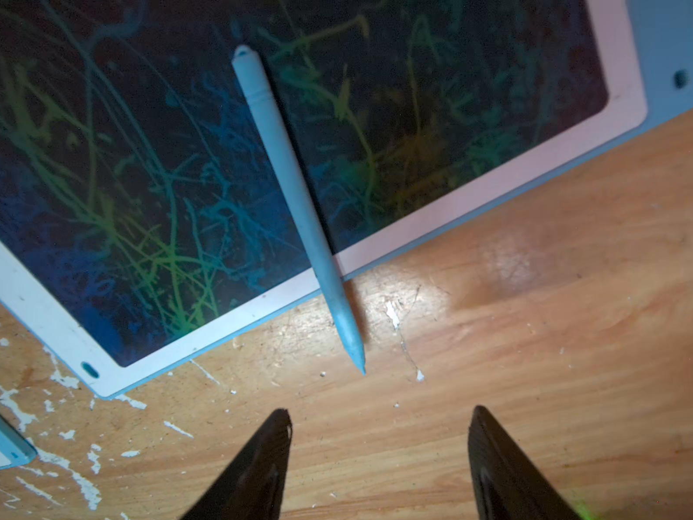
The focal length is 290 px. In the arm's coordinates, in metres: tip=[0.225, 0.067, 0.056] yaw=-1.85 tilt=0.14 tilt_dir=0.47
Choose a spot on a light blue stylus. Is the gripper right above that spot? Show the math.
Light blue stylus: at (297, 200)
Where the gripper would land: (393, 342)
Gap right in the picture ≈ -0.036 m
Gap up in the picture ≈ 0.060 m
Picture right, in the arm's axes = (cos(yaw), sin(yaw)) = (cos(-1.85), sin(-1.85)) = (-0.276, -0.961)
Picture up, in the arm's axes = (-sin(yaw), cos(yaw)) = (0.961, -0.276)
Move = gap right × picture right + gap up × picture up = -0.036 × (-0.276, -0.961) + 0.060 × (0.961, -0.276) = (0.068, 0.018) m
Target = tip + move = (0.225, 0.067) + (0.068, 0.018) = (0.293, 0.085) m
Length of the move = √(0.068² + 0.018²) = 0.070 m
Lined up (within 0.02 m)? 0.070 ≥ 0.02, so no
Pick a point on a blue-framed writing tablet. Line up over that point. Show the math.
Blue-framed writing tablet: at (492, 190)
Where the gripper would land: (393, 342)
Gap right in the picture ≈ 0.034 m
Gap up in the picture ≈ 0.065 m
Picture right, in the arm's axes = (cos(yaw), sin(yaw)) = (cos(-1.85), sin(-1.85)) = (-0.276, -0.961)
Picture up, in the arm's axes = (-sin(yaw), cos(yaw)) = (0.961, -0.276)
Move = gap right × picture right + gap up × picture up = 0.034 × (-0.276, -0.961) + 0.065 × (0.961, -0.276) = (0.053, -0.051) m
Target = tip + move = (0.225, 0.067) + (0.053, -0.051) = (0.278, 0.016) m
Length of the move = √(0.053² + (-0.051)²) = 0.074 m
Lined up to begin with (within 0.02 m)? 0.074 ≥ 0.02, so no
